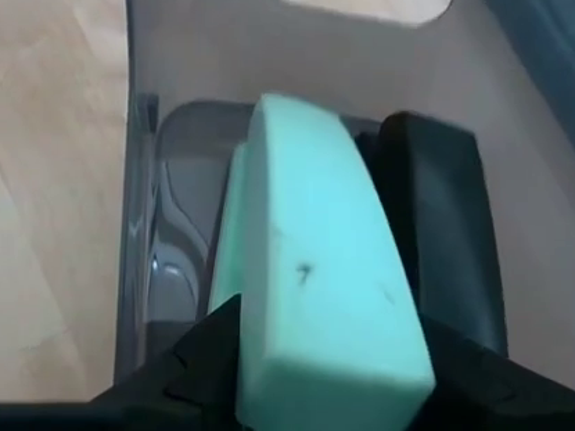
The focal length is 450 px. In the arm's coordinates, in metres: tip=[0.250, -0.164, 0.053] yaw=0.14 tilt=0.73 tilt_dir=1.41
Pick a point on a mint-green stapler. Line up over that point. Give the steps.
Mint-green stapler: pixel (324, 244)
Going straight down, the gripper lands at: (307, 309)
Gap right in the picture ~ -0.007 m (measured in the arm's xy plane; from this camera angle, the point appears right of the landing spot)
Gap up in the picture ~ 0.007 m
Picture right, in the arm's axes = (cos(yaw), sin(yaw)) = (cos(0.14), sin(0.14)) = (0.990, 0.140)
Picture up, in the arm's axes = (-sin(yaw), cos(yaw)) = (-0.140, 0.990)
Move = gap right * picture right + gap up * picture up = -0.007 * (0.990, 0.140) + 0.007 * (-0.140, 0.990) = (-0.008, 0.006) m
New position = tip + move = (0.250, -0.164) + (-0.008, 0.006) = (0.242, -0.158) m
Length of the move = sqrt((-0.008)**2 + 0.006**2) = 0.010 m
Lined up before moving (within 0.02 m)? 0.010 < 0.02, so yes
